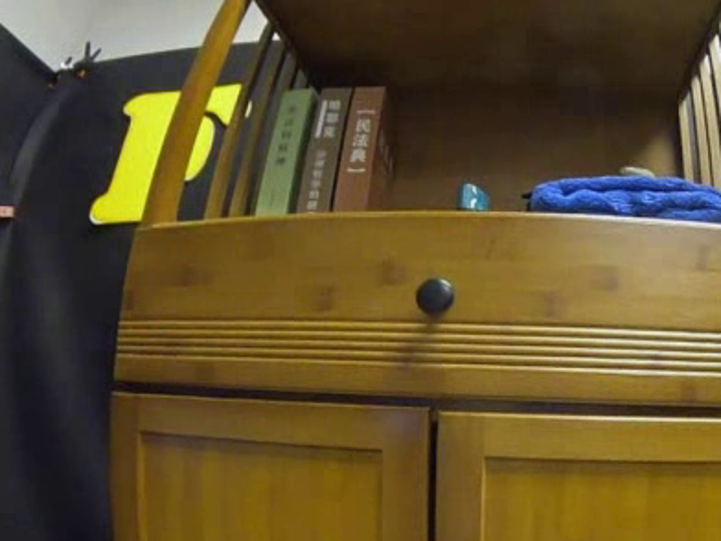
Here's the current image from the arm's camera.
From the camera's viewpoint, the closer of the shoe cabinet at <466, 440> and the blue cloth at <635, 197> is the shoe cabinet.
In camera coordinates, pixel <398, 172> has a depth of 82.5 cm.
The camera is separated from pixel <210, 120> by 104.0 cm.
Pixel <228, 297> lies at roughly 43.9 cm from the camera.
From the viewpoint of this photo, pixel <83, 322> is 98.3 cm away.
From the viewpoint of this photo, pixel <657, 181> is 46.0 cm away.
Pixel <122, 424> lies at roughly 43.3 cm from the camera.
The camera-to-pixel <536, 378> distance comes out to 35.5 cm.
